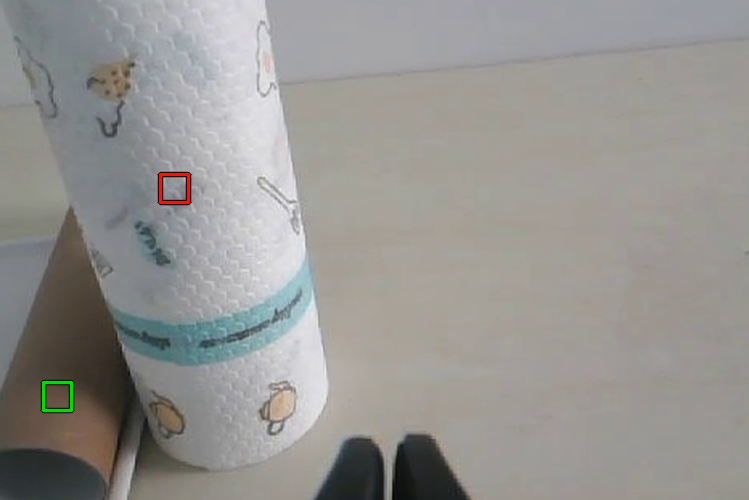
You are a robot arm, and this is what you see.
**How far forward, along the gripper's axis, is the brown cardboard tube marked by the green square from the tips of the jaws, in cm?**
about 18.4 centimeters

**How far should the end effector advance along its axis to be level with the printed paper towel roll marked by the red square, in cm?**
about 15.4 centimeters

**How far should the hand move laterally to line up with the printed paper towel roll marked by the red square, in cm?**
7.0 centimeters to the left

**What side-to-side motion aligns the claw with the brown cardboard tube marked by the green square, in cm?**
13.3 centimeters to the left

